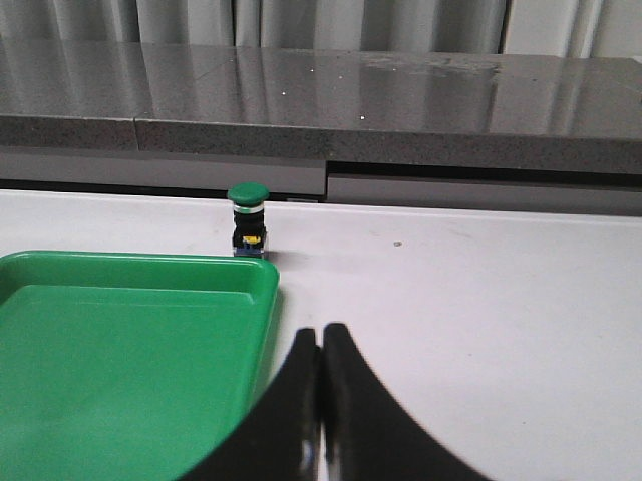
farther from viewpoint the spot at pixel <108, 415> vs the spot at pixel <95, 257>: the spot at pixel <95, 257>
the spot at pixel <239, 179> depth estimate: 61.3 cm
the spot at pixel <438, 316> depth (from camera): 41.8 cm
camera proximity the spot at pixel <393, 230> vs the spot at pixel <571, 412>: the spot at pixel <571, 412>
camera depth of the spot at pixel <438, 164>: 56.9 cm
